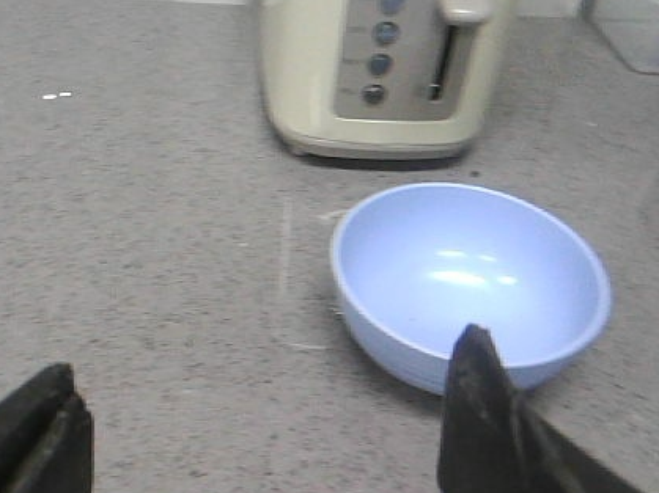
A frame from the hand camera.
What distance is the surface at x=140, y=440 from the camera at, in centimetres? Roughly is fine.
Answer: 35 centimetres
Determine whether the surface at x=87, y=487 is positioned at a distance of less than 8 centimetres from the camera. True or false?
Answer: false
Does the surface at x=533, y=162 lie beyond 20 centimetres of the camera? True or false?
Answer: true
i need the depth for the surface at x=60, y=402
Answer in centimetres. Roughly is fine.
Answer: 10 centimetres
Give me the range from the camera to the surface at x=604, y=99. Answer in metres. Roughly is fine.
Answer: 0.65 metres
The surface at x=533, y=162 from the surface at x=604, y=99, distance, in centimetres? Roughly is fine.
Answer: 13 centimetres
